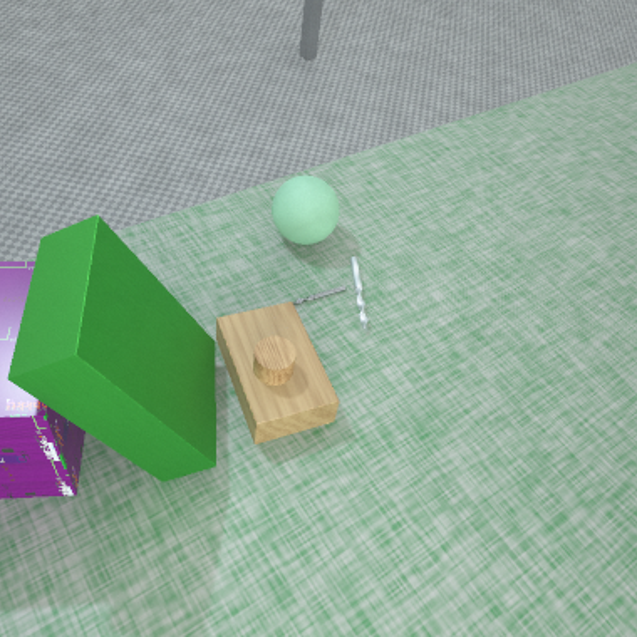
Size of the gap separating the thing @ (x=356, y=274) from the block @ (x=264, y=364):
5.1cm
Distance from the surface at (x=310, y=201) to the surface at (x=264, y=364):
15.8cm
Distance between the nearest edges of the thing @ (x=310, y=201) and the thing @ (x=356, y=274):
2.6cm
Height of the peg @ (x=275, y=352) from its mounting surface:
1.8cm
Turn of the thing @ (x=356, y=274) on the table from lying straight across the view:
85°
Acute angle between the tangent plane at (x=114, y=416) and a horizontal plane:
90°
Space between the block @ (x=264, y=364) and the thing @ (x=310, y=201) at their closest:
7.2cm
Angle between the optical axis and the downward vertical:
40°
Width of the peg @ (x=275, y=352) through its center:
2.7cm
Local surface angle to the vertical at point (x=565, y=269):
90°
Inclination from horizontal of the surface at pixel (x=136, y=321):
62°
